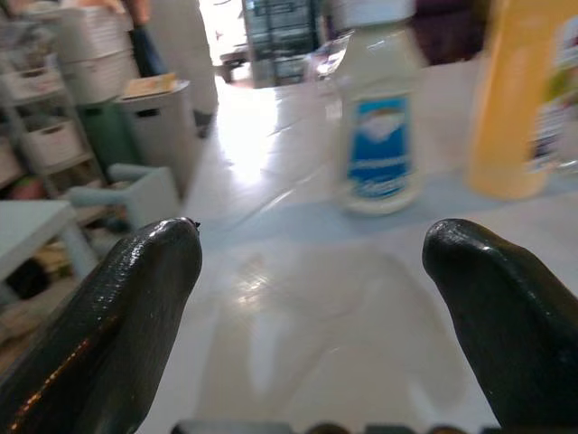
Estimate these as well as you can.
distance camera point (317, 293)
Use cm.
20.1 cm

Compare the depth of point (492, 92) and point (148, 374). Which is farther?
point (492, 92)

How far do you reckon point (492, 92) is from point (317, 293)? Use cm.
16.9 cm

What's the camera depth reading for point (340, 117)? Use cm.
22.8 cm

